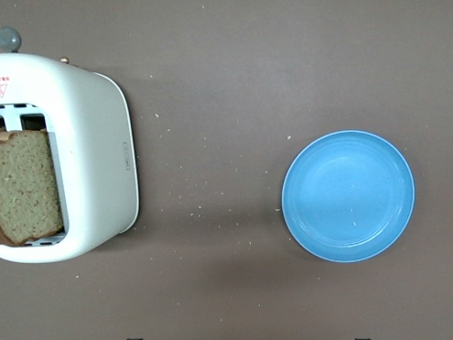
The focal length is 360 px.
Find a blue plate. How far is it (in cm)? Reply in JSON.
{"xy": [348, 190], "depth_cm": 54.1}
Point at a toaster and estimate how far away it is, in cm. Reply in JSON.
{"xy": [26, 93], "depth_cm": 35.5}
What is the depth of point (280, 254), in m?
0.565
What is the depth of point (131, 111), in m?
0.514
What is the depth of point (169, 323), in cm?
58.6
